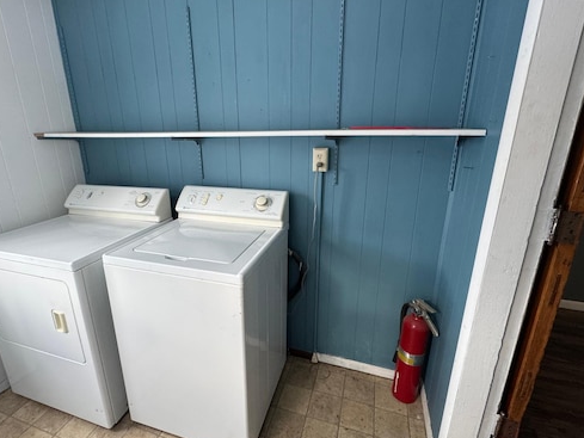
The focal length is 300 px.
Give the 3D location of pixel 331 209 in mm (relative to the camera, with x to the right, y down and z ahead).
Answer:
(206, -54, 1694)

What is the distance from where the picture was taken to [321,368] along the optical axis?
6.36 ft

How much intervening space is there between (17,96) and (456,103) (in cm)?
232

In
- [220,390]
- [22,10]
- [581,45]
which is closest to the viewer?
[581,45]

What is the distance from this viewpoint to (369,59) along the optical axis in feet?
4.78

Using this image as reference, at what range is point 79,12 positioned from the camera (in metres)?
1.72

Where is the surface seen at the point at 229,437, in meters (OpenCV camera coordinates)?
(-0.28, 0.97, 1.33)

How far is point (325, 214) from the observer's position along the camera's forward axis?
1.71 meters

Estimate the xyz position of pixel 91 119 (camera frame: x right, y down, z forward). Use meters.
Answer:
(-1.34, -0.66, 1.91)

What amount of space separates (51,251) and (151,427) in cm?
100

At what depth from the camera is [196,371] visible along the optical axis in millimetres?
1261

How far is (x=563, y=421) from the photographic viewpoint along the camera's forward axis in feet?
5.36

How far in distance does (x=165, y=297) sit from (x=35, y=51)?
5.71 feet

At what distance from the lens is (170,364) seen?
1286mm

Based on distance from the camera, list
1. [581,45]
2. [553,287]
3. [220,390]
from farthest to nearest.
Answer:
[220,390] > [553,287] > [581,45]

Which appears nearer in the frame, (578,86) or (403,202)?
(578,86)

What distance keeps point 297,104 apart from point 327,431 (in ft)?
5.46

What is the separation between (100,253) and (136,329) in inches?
14.8

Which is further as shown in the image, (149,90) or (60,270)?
(149,90)

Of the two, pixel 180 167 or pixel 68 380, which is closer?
pixel 68 380

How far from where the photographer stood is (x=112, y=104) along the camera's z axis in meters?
1.84

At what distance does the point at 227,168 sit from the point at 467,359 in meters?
1.43

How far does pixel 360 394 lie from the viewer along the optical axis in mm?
1762
